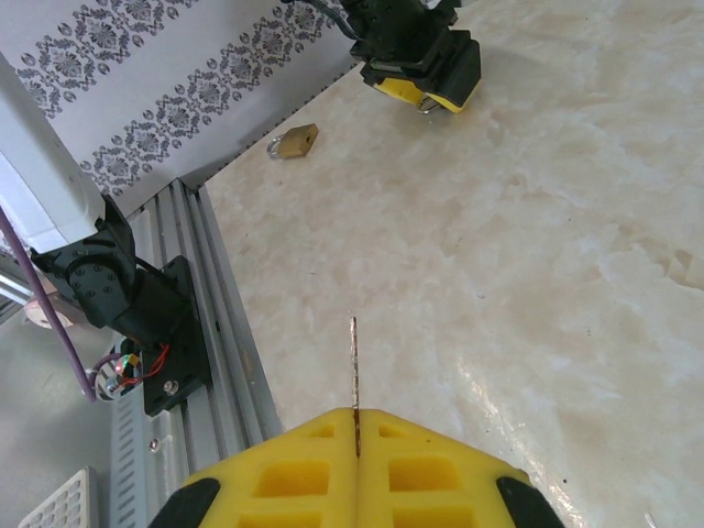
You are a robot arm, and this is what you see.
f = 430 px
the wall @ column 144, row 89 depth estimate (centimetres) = 60.3
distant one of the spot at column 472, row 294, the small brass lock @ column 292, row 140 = small brass lock @ column 292, row 140
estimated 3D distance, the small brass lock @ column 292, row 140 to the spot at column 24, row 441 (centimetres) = 45.8
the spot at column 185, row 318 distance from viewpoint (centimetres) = 44.3
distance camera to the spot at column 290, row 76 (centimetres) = 67.2
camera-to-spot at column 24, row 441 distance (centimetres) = 47.0
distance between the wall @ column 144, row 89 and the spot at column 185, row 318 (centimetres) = 36.3
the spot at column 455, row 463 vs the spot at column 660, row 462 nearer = spot at column 455, row 463
